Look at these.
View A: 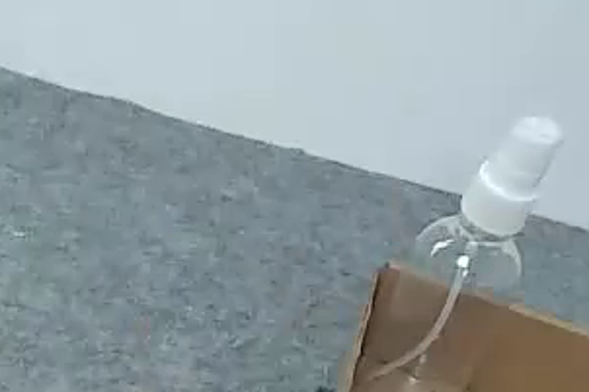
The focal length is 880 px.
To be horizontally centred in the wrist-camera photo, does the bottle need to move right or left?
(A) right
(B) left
B
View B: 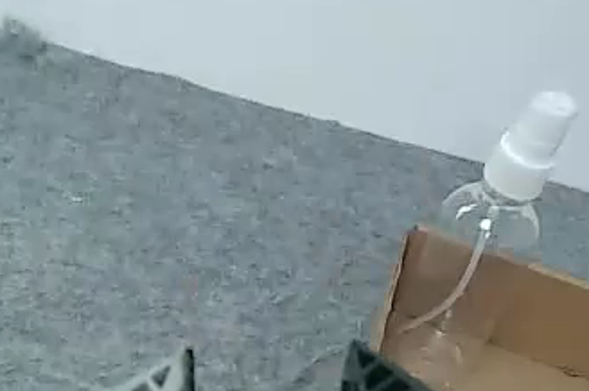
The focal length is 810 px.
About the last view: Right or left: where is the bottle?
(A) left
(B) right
B
